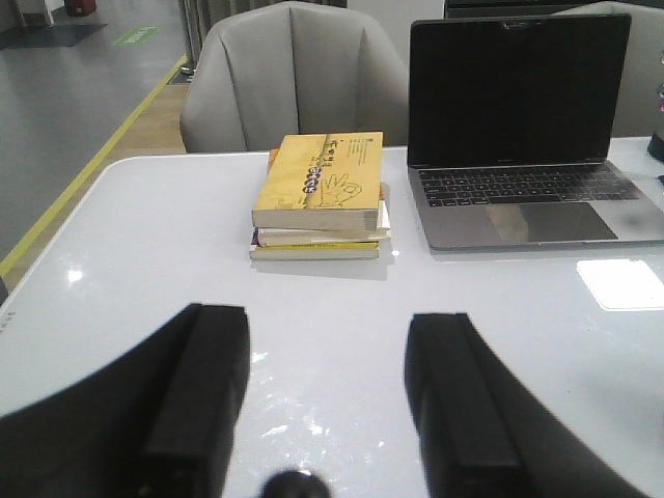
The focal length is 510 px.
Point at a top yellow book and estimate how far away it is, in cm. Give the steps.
Pixel: (322, 186)
Opposite edges: (266, 181), (379, 181)
Apparent span = 379 - 266 = 113 px
Real span ≈ 14.3 cm
Distance from the camera = focal length · real span / apparent span = 510 · 14.3 / 113 = 64.5 cm
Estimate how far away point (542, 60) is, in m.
0.715
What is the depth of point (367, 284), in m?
0.566
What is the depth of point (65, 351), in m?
0.499
